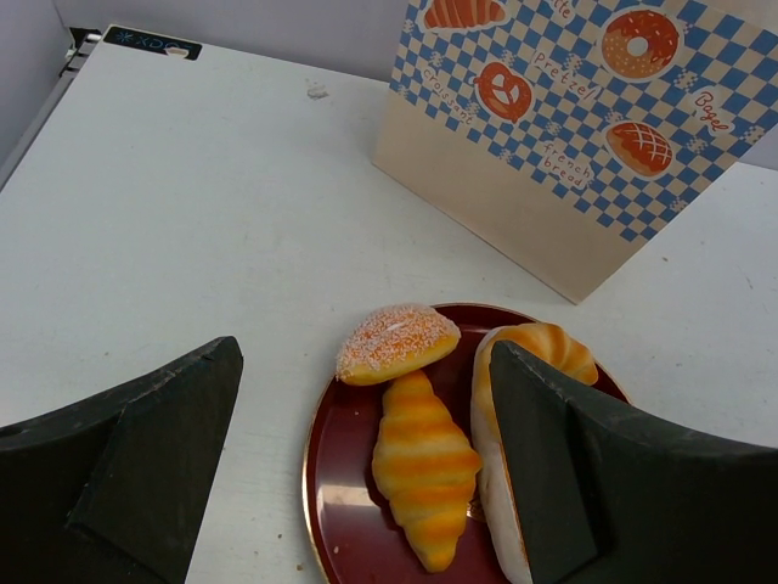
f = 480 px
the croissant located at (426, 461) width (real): 7 centimetres.
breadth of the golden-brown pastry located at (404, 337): 5 centimetres.
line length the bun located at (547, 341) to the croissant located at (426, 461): 13 centimetres.
